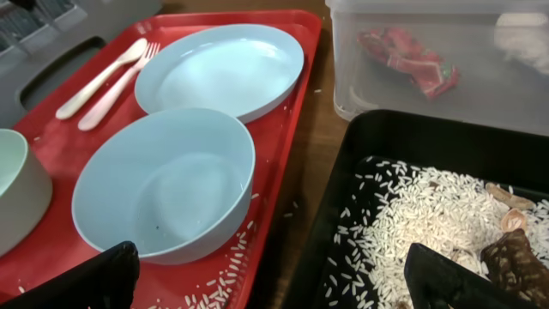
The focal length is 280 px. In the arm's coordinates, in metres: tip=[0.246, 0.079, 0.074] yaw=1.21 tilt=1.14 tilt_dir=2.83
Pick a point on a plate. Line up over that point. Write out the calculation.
Plate: pixel (227, 69)
Spot straight below the gripper: (283, 293)
Offset right in the picture: about -0.064 m
Offset up in the picture: about 0.255 m
Picture right, in the arm's axes = (cos(yaw), sin(yaw)) = (cos(1.21), sin(1.21)) = (0.353, 0.936)
Picture up, in the arm's axes = (-sin(yaw), cos(yaw)) = (-0.936, 0.353)
Move = offset right * picture right + offset up * picture up = -0.064 * (0.353, 0.936) + 0.255 * (-0.936, 0.353) = (-0.261, 0.030) m
Target = tip + move = (0.246, 0.079) + (-0.261, 0.030) = (-0.015, 0.109) m
Distance to move = sqrt((-0.261)^2 + 0.030^2) = 0.263 m
Lined up to begin with (within 0.02 m)? 0.263 >= 0.02, so no
